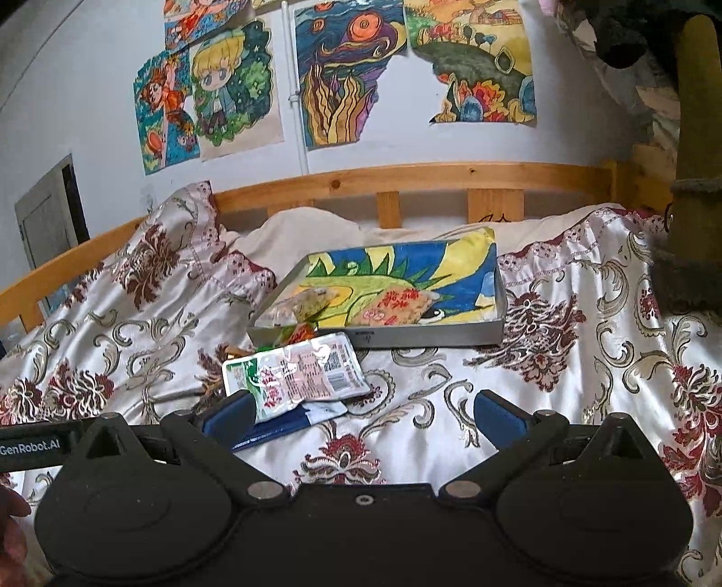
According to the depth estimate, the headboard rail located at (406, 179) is 64 cm from the camera.
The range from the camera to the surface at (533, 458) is 6 cm.
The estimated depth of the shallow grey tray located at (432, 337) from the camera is 39 cm.
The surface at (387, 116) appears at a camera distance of 64 cm.
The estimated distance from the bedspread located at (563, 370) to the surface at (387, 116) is 61 cm.
